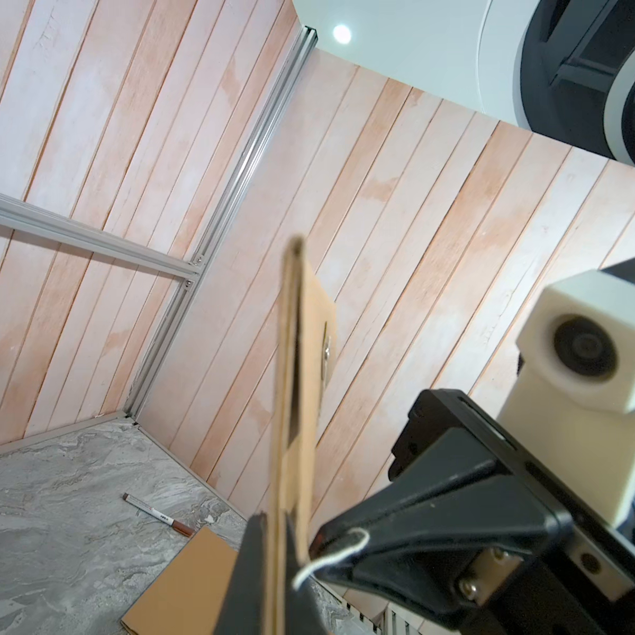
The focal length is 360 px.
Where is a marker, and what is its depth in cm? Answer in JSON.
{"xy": [130, 499], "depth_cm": 63.3}
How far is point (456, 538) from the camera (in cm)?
11.9
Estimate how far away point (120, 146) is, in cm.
57.0
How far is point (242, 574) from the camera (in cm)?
7.2
